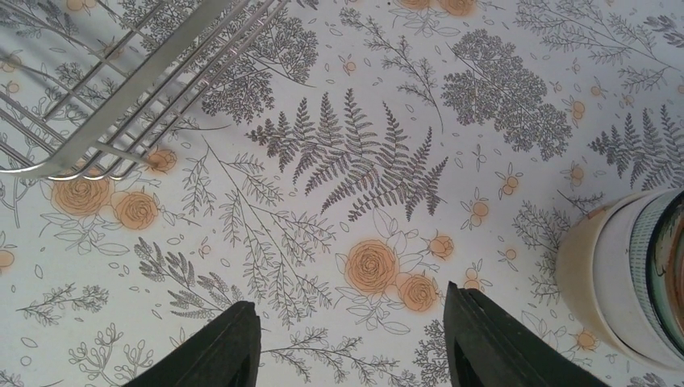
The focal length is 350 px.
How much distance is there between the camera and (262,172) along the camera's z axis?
260mm

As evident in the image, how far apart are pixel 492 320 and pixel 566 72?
0.32 meters

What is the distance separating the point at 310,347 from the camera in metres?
0.25

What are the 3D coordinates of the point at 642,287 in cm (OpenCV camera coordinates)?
(15.8, 4.8, 18.1)

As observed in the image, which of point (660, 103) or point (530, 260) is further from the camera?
point (660, 103)

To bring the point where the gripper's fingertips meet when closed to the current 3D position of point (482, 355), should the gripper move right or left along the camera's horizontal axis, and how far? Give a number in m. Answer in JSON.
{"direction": "right", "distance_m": 0.027}

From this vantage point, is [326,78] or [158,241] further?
[326,78]

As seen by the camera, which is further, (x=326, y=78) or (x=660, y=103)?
(x=660, y=103)

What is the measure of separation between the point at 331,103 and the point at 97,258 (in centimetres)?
20.2

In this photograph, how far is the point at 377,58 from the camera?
0.28 metres

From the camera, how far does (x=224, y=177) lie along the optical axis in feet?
0.84

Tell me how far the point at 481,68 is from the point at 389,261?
18.3 cm

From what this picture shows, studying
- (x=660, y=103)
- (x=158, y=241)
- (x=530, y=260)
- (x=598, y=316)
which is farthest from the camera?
(x=660, y=103)

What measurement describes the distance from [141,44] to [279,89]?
11.0cm

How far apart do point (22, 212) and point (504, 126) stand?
36.7 cm

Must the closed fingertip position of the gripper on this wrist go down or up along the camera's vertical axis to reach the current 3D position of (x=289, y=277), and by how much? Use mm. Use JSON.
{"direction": "down", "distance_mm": 25}

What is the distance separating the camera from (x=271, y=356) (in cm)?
24.2

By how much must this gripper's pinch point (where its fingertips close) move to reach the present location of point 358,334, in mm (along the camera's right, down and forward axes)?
(9, 66, 156)

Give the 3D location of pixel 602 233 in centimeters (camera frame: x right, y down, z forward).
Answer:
(16.4, 2.3, 21.7)

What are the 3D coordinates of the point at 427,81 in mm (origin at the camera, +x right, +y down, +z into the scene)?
(69, -96, 287)

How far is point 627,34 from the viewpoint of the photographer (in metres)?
0.32

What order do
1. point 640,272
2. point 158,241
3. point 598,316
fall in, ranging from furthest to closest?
point 158,241
point 598,316
point 640,272

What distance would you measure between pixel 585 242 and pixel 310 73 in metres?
0.23

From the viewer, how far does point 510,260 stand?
27.3 cm

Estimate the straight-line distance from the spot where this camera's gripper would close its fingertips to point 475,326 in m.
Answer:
0.04

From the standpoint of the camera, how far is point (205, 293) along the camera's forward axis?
243 millimetres

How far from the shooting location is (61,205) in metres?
0.24
